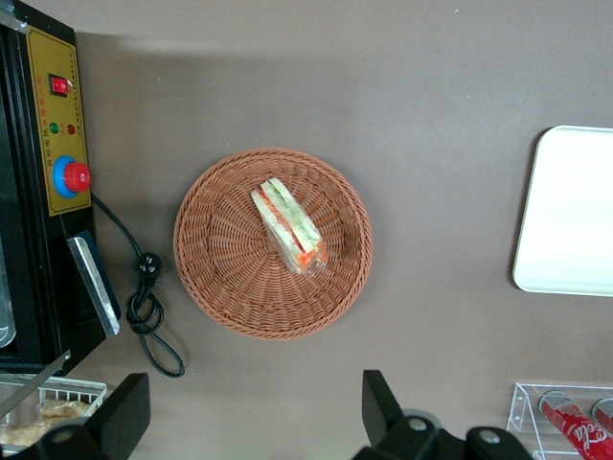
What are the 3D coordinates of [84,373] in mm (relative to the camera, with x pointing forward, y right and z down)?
(660, -401, 248)

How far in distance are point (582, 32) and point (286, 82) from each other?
1.420ft

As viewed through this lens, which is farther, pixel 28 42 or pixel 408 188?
pixel 408 188

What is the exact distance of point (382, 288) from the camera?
621 mm

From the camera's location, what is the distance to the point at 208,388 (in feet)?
2.179

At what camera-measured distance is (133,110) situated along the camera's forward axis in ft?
1.842

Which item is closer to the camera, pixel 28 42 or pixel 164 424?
pixel 28 42

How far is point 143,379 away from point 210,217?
1.506ft

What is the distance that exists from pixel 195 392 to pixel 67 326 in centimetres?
25.2

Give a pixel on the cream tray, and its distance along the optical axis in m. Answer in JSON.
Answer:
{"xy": [565, 212], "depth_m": 0.589}

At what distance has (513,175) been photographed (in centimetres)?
57.9

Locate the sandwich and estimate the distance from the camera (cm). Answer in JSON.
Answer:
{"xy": [289, 225], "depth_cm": 49.6}

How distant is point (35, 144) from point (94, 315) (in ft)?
0.870

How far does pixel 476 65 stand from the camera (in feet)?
1.787

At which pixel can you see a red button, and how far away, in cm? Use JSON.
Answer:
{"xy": [78, 176], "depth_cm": 52.6}

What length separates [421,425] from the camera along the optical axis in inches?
4.14

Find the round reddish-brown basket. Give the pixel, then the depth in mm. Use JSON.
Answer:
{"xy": [212, 269], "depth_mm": 594}

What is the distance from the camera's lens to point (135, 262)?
61.3 cm

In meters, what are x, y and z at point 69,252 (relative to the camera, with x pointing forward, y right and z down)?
(0.524, -0.340, 0.025)

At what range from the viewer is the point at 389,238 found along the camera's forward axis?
60.3 cm

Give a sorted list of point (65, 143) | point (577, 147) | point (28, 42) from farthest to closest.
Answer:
point (577, 147) → point (65, 143) → point (28, 42)
